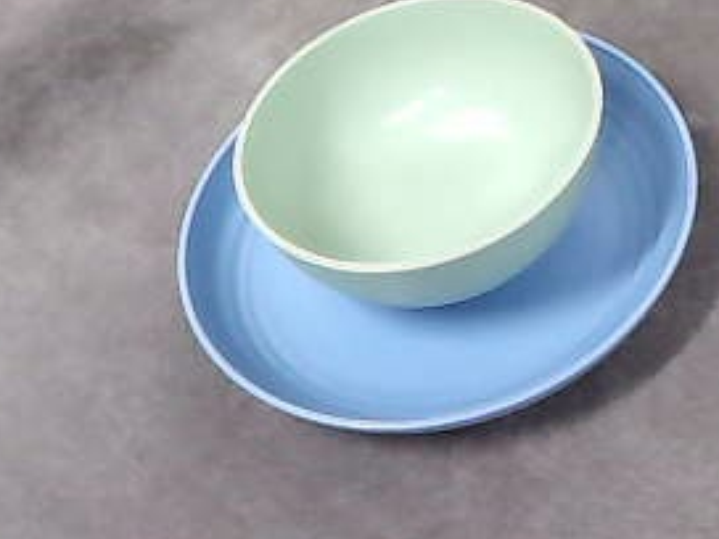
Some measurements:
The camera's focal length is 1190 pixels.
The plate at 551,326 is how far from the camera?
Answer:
Looks like 42.2 cm.
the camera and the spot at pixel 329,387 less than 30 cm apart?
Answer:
No.
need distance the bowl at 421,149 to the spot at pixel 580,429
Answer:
13.9 cm or so.
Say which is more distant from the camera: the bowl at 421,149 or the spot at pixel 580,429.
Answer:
It would be the bowl at 421,149.
